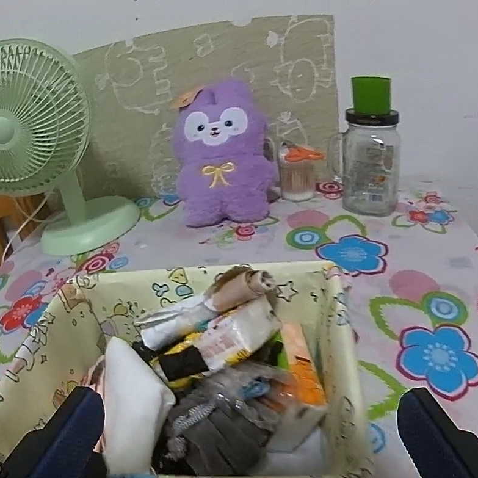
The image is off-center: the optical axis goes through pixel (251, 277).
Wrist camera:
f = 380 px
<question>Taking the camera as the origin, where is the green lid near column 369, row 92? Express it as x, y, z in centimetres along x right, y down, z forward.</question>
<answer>14.8, -23.9, 40.4</answer>
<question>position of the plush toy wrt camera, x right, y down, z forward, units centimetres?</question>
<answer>-3.0, -14.3, 48.2</answer>
